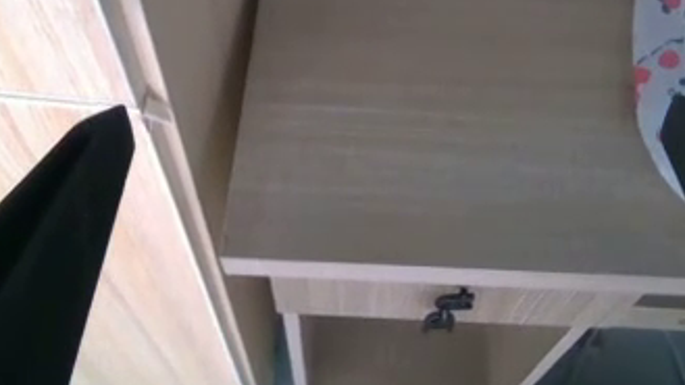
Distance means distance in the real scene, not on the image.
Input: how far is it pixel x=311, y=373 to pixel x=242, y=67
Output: About 22.3 inches, straight-line.
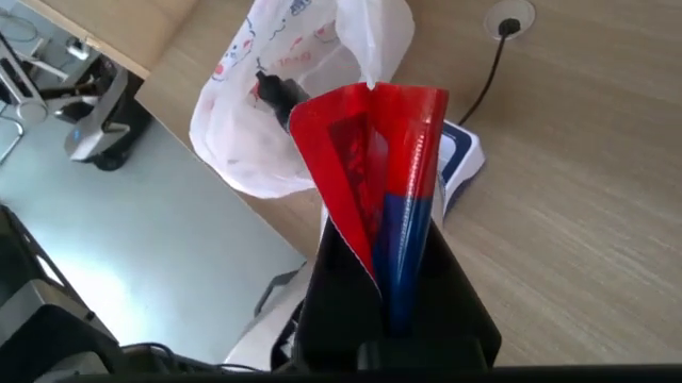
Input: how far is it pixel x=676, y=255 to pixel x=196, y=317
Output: About 58.9 inches, straight-line.
